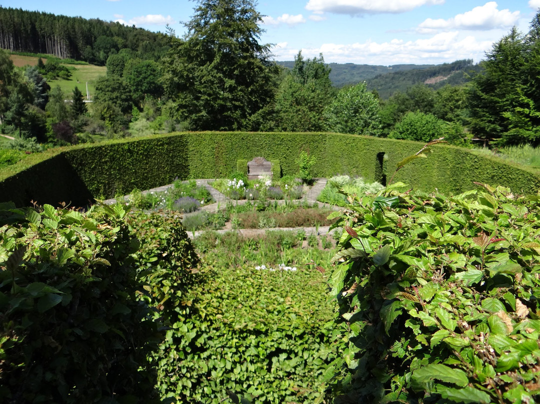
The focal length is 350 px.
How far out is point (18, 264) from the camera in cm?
128

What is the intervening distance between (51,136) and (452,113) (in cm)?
4783

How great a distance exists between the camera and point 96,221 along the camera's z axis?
2271 millimetres

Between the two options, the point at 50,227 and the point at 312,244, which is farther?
the point at 312,244

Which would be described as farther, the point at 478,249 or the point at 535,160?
the point at 535,160

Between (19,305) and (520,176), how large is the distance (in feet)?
30.3

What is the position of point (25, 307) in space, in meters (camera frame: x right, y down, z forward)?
(-0.86, 0.37, 1.24)

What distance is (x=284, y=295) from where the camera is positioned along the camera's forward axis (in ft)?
12.7

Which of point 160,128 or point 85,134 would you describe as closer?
point 85,134

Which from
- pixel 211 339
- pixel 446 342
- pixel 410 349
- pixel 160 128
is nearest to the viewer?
pixel 446 342

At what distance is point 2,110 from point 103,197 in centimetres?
3482

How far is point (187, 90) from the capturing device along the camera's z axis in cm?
2258

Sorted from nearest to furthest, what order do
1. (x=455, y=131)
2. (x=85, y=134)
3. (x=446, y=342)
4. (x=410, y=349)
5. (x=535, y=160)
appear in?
(x=446, y=342)
(x=410, y=349)
(x=535, y=160)
(x=455, y=131)
(x=85, y=134)

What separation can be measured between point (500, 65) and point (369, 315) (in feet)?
67.4

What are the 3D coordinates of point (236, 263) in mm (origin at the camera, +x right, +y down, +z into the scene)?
(-612, 1119, 6375)

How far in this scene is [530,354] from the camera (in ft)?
3.63

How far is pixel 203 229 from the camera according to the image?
851 centimetres

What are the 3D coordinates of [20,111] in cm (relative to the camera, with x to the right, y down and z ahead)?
(-2601, -940, 3662)

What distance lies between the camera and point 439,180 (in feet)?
37.6

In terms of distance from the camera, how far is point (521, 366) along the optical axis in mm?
1119

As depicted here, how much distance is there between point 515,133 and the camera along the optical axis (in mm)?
16391

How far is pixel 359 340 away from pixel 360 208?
851mm

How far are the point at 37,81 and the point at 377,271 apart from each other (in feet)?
216
